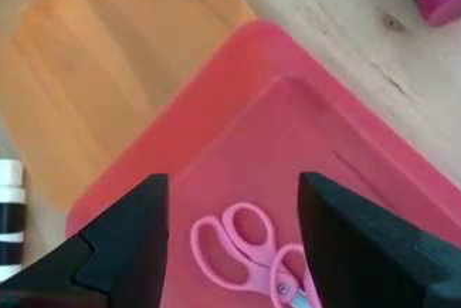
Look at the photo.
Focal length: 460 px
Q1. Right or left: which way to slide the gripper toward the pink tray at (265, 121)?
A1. Right!

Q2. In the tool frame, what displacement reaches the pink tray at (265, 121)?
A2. 1.3 in to the right, 2.2 in down and 7.8 in forward

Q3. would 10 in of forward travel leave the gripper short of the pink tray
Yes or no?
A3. no

